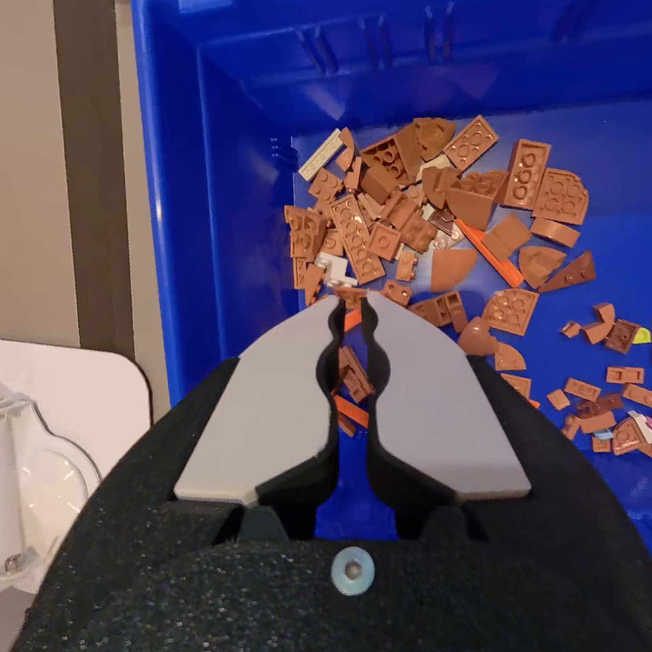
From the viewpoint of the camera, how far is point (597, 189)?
0.170 m

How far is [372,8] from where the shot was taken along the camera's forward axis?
0.396ft

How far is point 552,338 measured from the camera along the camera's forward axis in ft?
0.612

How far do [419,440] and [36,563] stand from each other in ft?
1.290

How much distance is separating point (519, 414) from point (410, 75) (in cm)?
15.1

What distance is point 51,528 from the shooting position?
12.38 inches

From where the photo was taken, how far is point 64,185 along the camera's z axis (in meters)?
0.269

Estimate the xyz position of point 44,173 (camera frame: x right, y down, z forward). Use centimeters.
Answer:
(-19.4, -10.7, 27.2)

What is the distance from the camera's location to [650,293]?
170 mm

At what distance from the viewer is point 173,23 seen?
0.432 feet

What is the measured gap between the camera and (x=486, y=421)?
74 mm

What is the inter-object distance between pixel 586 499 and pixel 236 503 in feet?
0.199

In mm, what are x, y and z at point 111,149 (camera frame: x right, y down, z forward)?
(-139, -117, 253)

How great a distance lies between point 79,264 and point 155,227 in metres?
0.183

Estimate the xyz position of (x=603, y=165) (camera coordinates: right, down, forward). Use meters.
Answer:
(0.140, -0.080, 0.168)

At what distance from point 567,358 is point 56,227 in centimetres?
34.7

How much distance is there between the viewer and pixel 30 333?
0.301 metres

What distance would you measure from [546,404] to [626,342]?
5.1 cm
